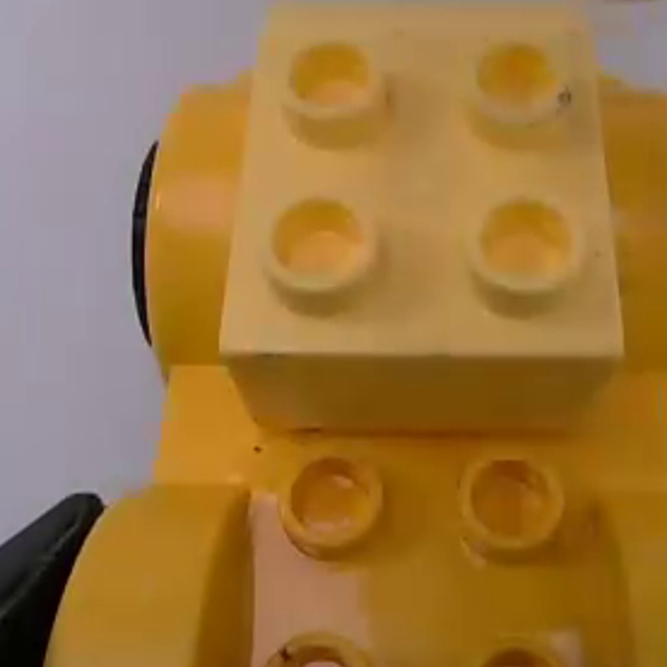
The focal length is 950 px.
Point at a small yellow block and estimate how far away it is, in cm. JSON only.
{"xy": [420, 285], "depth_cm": 8.1}
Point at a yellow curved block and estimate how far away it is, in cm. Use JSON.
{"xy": [420, 540], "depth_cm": 8.6}
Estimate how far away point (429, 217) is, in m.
0.084
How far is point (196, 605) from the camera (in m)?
0.073
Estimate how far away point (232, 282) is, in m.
0.082
